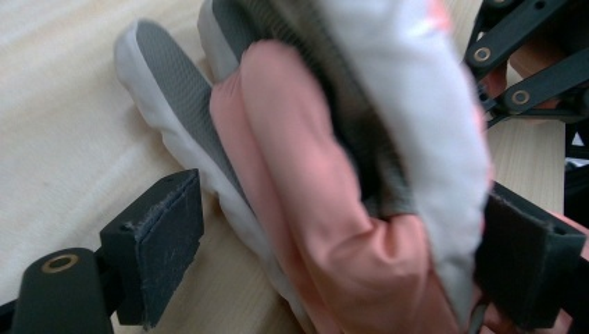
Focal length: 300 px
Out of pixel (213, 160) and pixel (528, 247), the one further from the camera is pixel (213, 160).
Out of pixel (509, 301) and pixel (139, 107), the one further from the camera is pixel (139, 107).
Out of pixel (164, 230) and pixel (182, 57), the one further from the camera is pixel (182, 57).
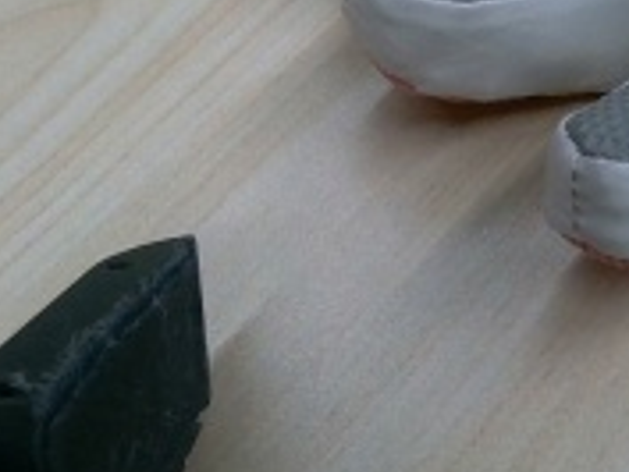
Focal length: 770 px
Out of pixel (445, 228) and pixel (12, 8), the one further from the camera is pixel (12, 8).
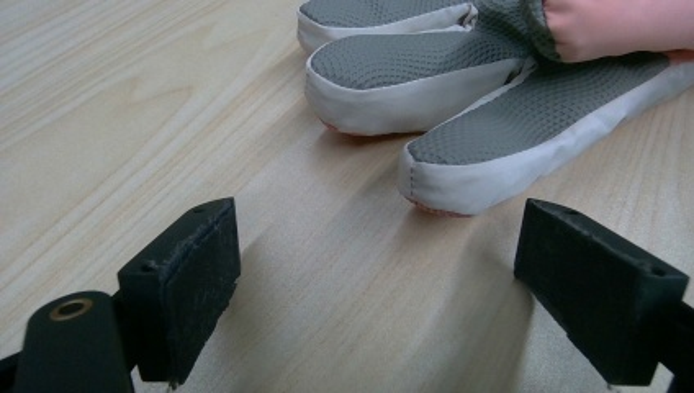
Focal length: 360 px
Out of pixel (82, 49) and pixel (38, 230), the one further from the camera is pixel (82, 49).
